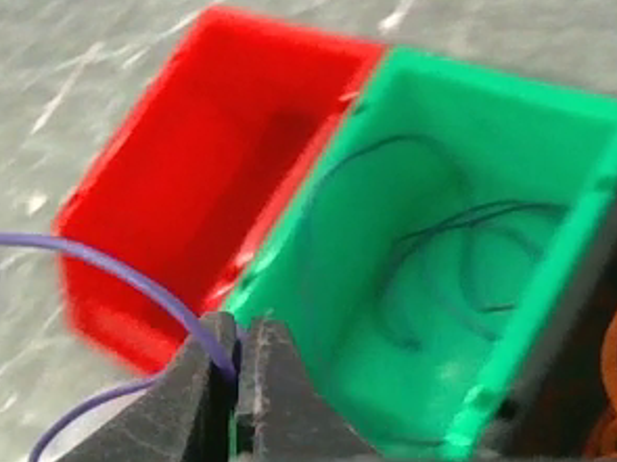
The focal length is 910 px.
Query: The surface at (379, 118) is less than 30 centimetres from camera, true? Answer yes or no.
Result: No.
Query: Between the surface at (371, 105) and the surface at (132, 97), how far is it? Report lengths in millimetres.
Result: Approximately 250 millimetres.
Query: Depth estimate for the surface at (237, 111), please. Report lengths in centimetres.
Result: Approximately 50 centimetres.
